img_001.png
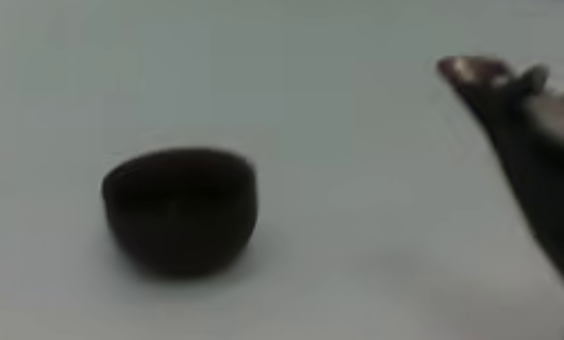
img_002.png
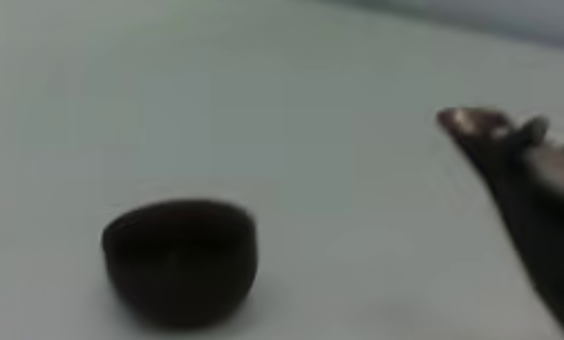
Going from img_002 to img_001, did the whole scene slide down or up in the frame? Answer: Up
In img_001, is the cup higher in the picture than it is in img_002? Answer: Yes
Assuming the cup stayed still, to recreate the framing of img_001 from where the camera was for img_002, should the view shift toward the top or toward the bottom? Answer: Toward the bottom
